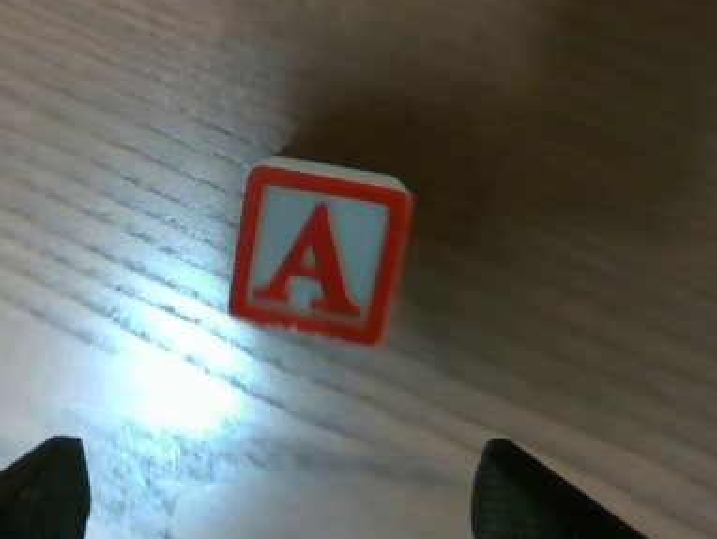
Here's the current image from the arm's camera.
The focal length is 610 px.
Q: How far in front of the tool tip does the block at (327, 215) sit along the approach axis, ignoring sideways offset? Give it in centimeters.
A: Roughly 2.8cm
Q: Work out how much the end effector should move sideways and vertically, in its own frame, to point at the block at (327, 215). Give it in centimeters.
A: 1.0cm right / 3.2cm up
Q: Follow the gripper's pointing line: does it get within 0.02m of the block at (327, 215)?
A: No
